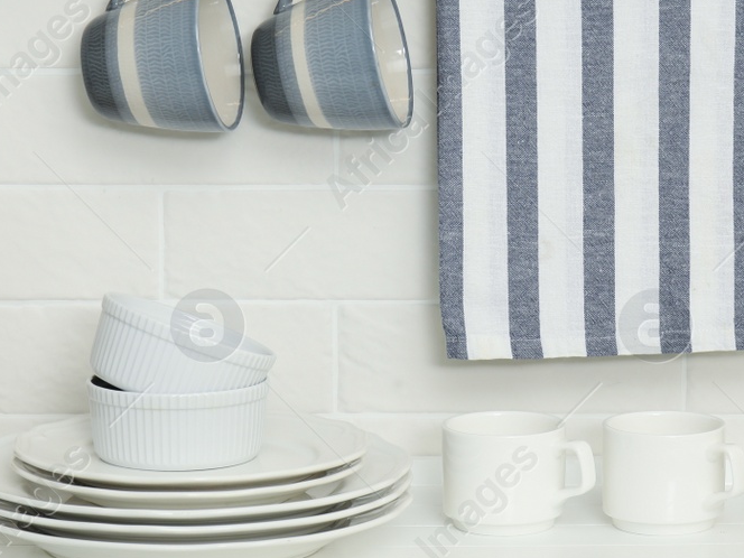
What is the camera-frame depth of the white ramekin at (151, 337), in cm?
99.0
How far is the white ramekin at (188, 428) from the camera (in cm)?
98.4
